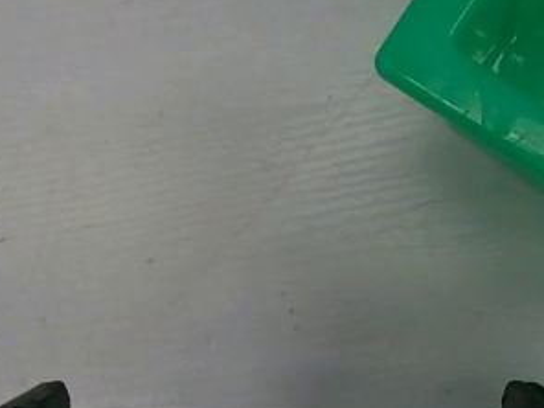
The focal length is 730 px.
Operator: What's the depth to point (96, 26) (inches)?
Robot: 8.7 inches or so.
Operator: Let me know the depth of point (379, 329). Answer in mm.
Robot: Somewhere near 196 millimetres.
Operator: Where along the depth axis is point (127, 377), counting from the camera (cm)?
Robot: Around 21.3 centimetres.
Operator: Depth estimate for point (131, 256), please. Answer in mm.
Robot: The camera is 214 millimetres from point (131, 256).
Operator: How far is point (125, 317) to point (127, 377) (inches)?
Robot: It's about 0.7 inches.
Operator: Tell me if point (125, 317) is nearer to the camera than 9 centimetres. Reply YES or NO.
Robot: NO.
